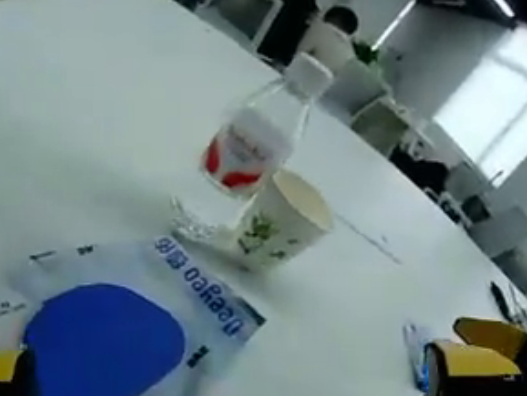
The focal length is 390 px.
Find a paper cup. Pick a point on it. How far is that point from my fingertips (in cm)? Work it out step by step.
Where the fingertips would meet: at (211, 337), depth ≈ 12.4 cm
Paper cup: at (287, 216), depth ≈ 30.4 cm
Ahead = object depth - fingertip depth = 30.4 - 12.4 = 18.0 cm
Right of the fingertips ≈ 5.7 cm
Down from the fingertips ≈ -2.8 cm
Straight-line distance = √(ahead² + right² + down²) = √(18.0² + 5.7² + (-2.8)²) = 19.1 cm
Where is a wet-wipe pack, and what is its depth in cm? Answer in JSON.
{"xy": [130, 325], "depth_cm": 21.7}
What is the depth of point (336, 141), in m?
0.884
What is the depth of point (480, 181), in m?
2.551
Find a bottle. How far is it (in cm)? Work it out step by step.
Location: (259, 137)
Edge pixels: (223, 127), (275, 170)
Apparent size = √((275 - 223)² + (170 - 127)²) = 67 px
Physical size ≈ 5.0 cm
Depth = focal length · physical size / apparent size = 390 · 5.0 / 67 = 29.1 cm
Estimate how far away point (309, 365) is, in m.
0.298
